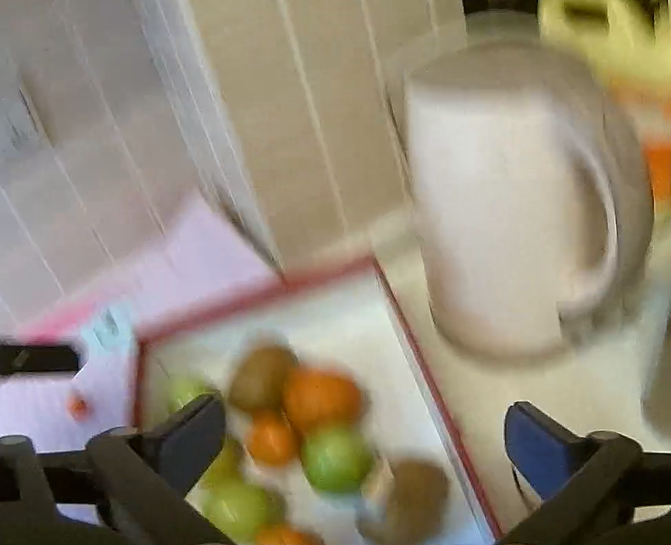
The spot at pixel (222, 340) closer than the spot at pixel (461, 246)? (yes/no) No.
Tell me how far into the scene the spot at pixel (613, 56) sits, measured from the camera. Give it in metres. A rough figure will do. 0.35 m.
From where this photo was taken, how far away is the spot at pixel (140, 340)? Give it in metres. A rough figure will do. 0.43 m.
Tell me the distance from the viewpoint to the spot at pixel (136, 153). Give it in metres. A rough figure will do. 0.56 m.
What is the direct line distance between the spot at pixel (613, 56) and the spot at pixel (461, 246)? Give it in metres. A rough figure will do. 0.21 m.
